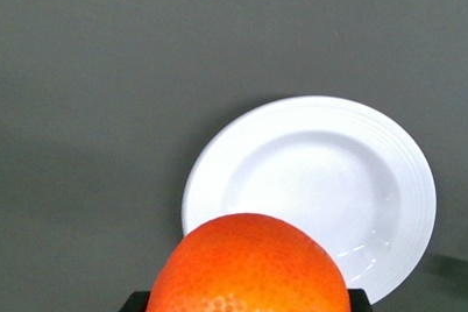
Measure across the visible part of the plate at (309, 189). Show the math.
True size ≈ 21.2 cm
Edge pixels: (206, 146), (432, 226)
Size in pixels = √((432 - 206)² + (226 - 146)²) = 240 px
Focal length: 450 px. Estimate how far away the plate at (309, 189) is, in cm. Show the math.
Depth = focal length × true size / size in pixels = 450 × 21.2 / 240 = 39.8 cm
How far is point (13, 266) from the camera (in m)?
0.434
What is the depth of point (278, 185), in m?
0.399
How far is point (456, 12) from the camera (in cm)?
37.0
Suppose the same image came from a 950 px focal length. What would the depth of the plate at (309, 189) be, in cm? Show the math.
Depth = focal length × true size / size in pixels = 950 × 21.2 / 240 = 83.9 cm
